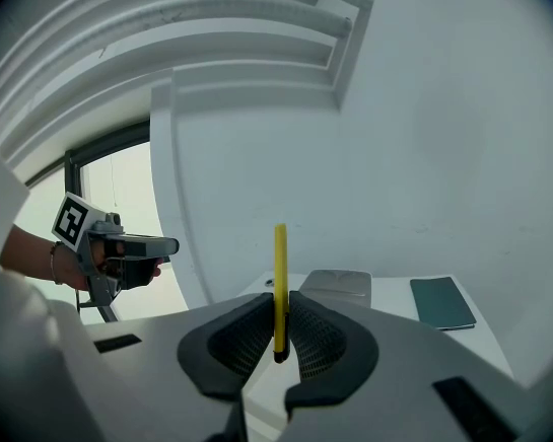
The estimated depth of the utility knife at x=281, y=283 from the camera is 0.106 meters.
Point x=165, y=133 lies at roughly 0.555 meters from the camera.
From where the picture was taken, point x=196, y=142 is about 0.629 meters away.
